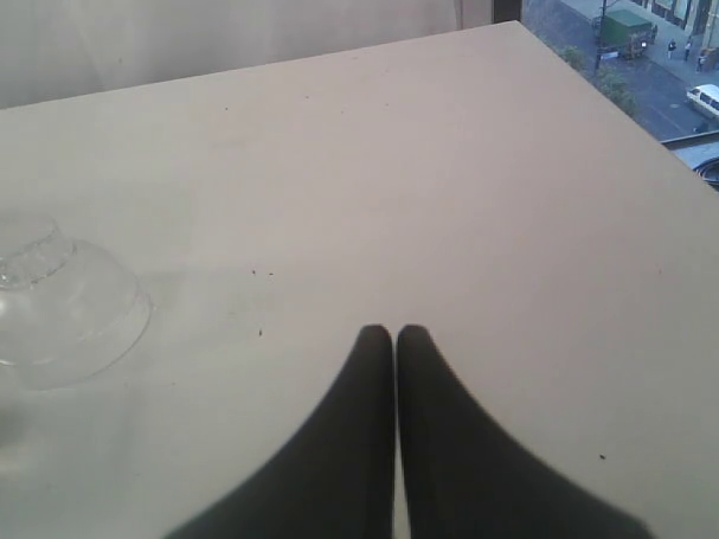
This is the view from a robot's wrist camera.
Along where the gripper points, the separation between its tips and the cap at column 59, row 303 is 20.4 centimetres.
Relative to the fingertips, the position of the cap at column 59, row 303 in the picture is higher.
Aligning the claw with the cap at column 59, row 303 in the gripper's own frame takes 18.2 centimetres to the left and 8.5 centimetres down.
